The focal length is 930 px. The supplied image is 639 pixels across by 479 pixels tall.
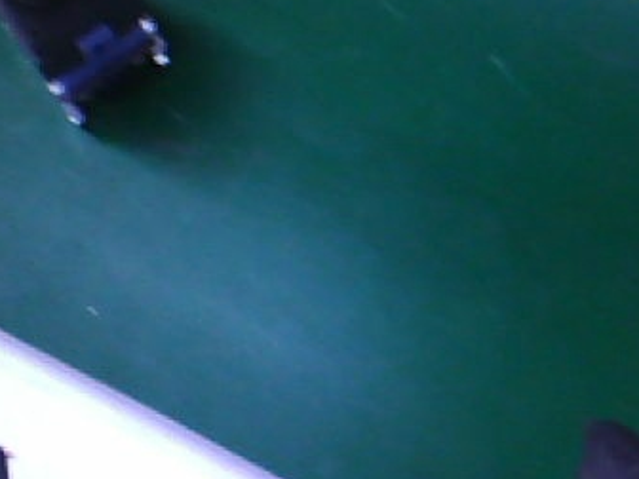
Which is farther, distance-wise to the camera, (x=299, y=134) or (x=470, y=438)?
(x=299, y=134)

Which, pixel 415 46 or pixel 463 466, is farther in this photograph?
pixel 415 46

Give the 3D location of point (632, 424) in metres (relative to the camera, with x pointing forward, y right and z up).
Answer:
(0.214, 0.071, -0.042)

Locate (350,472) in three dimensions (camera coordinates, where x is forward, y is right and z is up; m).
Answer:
(0.213, 0.007, -0.053)

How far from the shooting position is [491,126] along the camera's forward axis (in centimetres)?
23.4

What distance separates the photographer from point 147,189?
0.759 feet

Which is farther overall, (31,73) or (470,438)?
(31,73)

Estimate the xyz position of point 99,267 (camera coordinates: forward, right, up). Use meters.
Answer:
(0.226, -0.054, -0.007)

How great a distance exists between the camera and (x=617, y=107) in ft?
0.771

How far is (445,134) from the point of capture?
0.234 meters

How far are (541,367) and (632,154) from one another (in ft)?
0.191

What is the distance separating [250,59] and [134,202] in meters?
0.048

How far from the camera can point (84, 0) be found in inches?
8.35

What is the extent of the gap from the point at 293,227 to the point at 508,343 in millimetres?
58

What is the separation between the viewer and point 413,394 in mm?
217

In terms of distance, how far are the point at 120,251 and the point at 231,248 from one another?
2.7cm

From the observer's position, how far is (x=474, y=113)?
0.235m

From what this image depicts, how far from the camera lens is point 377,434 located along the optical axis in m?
0.215

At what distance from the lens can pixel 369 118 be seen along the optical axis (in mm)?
236

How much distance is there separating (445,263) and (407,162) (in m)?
0.027

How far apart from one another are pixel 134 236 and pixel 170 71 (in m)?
0.045
